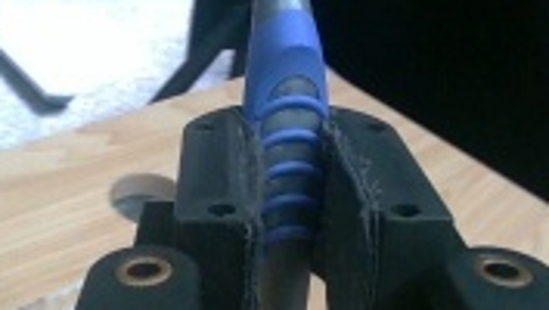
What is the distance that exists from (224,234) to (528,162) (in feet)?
4.505

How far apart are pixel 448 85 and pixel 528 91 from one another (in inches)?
6.45

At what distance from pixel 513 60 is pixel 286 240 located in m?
1.310

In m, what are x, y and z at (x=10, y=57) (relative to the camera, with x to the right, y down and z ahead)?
(-0.629, -0.233, 1.557)

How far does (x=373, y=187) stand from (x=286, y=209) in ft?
0.067

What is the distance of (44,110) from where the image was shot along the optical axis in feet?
4.856

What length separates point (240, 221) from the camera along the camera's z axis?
3.04 inches

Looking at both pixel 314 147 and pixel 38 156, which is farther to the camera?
pixel 38 156

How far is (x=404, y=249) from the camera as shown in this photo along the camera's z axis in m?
0.079

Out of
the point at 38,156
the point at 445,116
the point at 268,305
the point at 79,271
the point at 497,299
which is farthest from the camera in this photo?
the point at 445,116

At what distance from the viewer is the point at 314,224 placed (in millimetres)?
103

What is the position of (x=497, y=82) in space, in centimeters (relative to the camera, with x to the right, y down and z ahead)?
(43.2, -14.3, 134.9)

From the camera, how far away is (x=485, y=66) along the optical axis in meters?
1.355

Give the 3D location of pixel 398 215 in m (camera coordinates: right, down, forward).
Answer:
(0.014, 0.007, 0.081)

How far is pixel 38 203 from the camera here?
380 millimetres

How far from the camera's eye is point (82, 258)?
0.354m

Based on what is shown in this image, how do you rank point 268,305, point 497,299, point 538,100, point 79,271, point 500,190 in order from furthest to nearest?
point 538,100, point 500,190, point 79,271, point 268,305, point 497,299

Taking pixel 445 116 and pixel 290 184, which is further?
pixel 445 116

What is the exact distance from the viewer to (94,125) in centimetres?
45.6

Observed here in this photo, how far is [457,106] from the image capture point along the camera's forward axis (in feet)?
4.653

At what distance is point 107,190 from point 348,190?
0.337 metres

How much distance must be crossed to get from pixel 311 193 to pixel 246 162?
1.5cm
